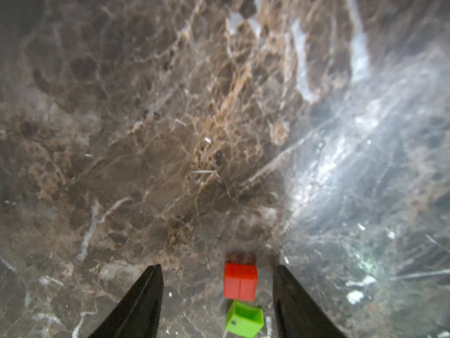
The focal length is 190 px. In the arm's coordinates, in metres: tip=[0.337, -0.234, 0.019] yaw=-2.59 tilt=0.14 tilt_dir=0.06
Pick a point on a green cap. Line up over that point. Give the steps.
Green cap: pixel (244, 318)
Spot straight below the gripper: (217, 262)
Offset right in the image ≈ 0.016 m
Offset up in the image ≈ -0.031 m
Image right, in the arm's axes = (cos(yaw), sin(yaw)) = (cos(-2.59), sin(-2.59)) = (-0.852, -0.524)
Image up, in the arm's axes = (-sin(yaw), cos(yaw)) = (0.524, -0.852)
Move = offset right × image right + offset up × image up = 0.016 × (-0.852, -0.524) + (-0.031) × (0.524, -0.852) = (-0.030, 0.018) m
New position = tip + move = (0.337, -0.234) + (-0.030, 0.018) = (0.307, -0.216) m
Length of the move = √((-0.030)² + 0.018²) = 0.035 m
Lined up to begin with (within 0.02 m)? 0.035 ≥ 0.02, so no
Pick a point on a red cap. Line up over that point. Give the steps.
Red cap: pixel (240, 281)
Spot straight below the gripper: (217, 262)
Offset right in the image ≈ 0.013 m
Offset up in the image ≈ -0.002 m
Image right, in the arm's axes = (cos(yaw), sin(yaw)) = (cos(-2.59), sin(-2.59)) = (-0.852, -0.524)
Image up, in the arm's axes = (-sin(yaw), cos(yaw)) = (0.524, -0.852)
Move = offset right × image right + offset up × image up = 0.013 × (-0.852, -0.524) + (-0.002) × (0.524, -0.852) = (-0.012, -0.005) m
New position = tip + move = (0.337, -0.234) + (-0.012, -0.005) = (0.325, -0.239) m
Length of the move = √((-0.012)² + (-0.005)²) = 0.013 m
Lined up to begin with (within 0.02 m)? 0.013 < 0.02, so yes
